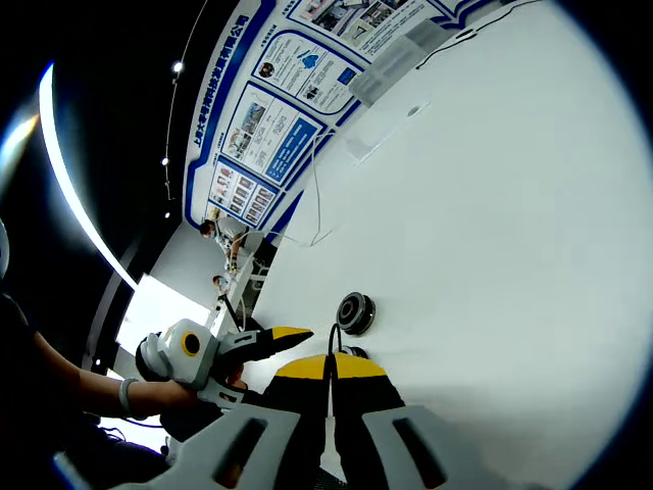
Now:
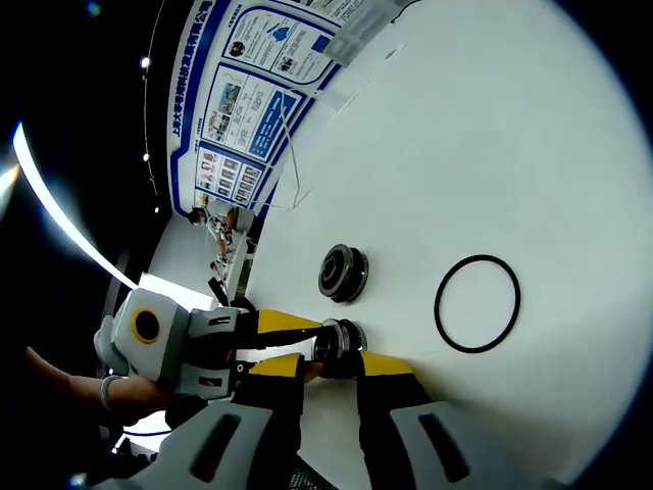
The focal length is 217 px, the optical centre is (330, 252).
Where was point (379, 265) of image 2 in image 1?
[385, 310]
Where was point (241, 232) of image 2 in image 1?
[248, 251]
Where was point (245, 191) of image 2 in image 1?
[256, 211]
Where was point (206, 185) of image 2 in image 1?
[219, 199]
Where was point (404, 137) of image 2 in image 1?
[416, 207]
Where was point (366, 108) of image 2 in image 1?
[387, 165]
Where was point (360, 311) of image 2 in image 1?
[368, 342]
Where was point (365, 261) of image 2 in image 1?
[373, 306]
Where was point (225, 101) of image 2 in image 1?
[249, 120]
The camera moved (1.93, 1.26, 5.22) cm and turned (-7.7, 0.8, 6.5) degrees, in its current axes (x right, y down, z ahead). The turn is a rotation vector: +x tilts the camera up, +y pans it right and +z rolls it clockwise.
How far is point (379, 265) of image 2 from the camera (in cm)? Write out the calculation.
Match in image 1: (385, 310)
Lens distortion: small
Corrected for the turn = (385, 310) rotated by (7.7, -0.8, -6.5) degrees = (385, 273)
Parallax in y = 273 − 265 = 8 px, too small to triangulate
Estimated depth ≈ 14.6 cm
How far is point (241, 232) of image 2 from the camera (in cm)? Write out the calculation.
Match in image 1: (248, 251)
Lens distortion: small
Corrected for the turn = (248, 251) rotated by (7.7, -0.8, -6.5) degrees = (243, 231)
Parallax in x = 243 − 241 = 2 px, too small to triangulate
Estimated depth ≈ 227.0 cm
